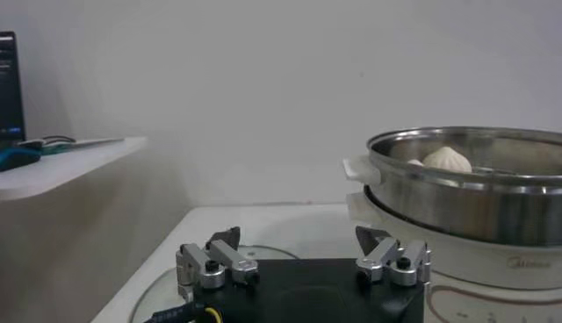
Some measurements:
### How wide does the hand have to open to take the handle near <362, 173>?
The physical width of the handle near <362, 173> comes out to 4.7 centimeters.

